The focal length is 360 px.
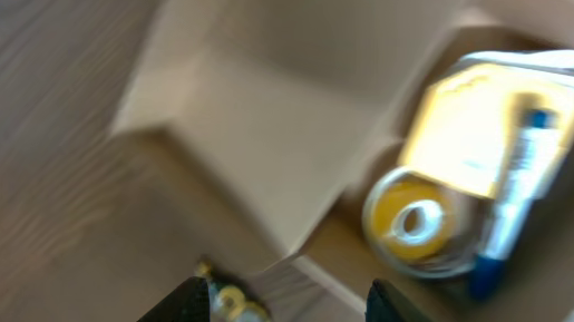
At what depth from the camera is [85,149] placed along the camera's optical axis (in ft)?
1.247

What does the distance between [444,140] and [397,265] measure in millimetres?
112

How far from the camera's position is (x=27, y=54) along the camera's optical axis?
382 mm

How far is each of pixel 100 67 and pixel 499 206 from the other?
36.6 centimetres

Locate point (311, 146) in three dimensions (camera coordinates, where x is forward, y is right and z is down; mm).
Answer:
(304, 20, -12)

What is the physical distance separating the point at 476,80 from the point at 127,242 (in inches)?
14.07

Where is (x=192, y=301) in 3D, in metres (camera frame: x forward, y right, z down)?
(0.080, -0.021, 0.031)

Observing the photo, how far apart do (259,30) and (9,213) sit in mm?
385

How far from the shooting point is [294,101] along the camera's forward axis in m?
0.302

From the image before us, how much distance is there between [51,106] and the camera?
0.384m

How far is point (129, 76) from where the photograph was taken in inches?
13.66

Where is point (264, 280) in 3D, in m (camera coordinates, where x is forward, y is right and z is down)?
(0.341, -0.021, 0.113)

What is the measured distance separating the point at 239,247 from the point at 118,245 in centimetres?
14.6

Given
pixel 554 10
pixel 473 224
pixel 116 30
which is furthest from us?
pixel 116 30

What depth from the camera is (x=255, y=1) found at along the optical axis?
29.7 cm

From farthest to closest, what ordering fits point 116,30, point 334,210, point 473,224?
point 116,30 → point 334,210 → point 473,224

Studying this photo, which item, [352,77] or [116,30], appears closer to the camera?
[352,77]

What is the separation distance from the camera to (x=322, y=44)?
287mm

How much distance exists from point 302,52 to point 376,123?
8.1 centimetres

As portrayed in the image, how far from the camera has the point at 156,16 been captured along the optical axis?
1.073 ft

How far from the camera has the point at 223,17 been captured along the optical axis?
1.010 feet

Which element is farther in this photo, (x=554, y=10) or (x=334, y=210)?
(x=334, y=210)

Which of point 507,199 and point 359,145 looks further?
point 359,145
